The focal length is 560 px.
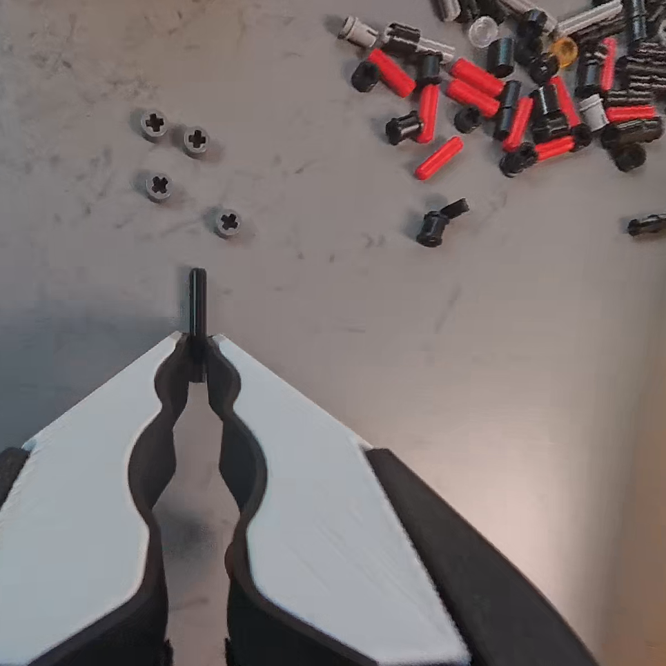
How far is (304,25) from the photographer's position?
0.174m

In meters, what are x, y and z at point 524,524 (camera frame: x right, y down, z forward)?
(0.056, 0.061, 0.185)

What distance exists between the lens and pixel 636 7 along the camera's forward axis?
0.211 meters

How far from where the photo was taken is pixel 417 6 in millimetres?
189

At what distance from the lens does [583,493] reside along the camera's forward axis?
193mm

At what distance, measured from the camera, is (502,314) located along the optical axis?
0.189m

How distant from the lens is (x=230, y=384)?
0.116 meters

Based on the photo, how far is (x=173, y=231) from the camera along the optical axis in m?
0.153

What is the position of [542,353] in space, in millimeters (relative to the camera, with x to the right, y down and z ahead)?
(60, 9, 193)

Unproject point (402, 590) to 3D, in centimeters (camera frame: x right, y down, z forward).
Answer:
(0.8, 3.4, 7.2)

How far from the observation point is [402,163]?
0.182 meters

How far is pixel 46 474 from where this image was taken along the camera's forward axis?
79 mm
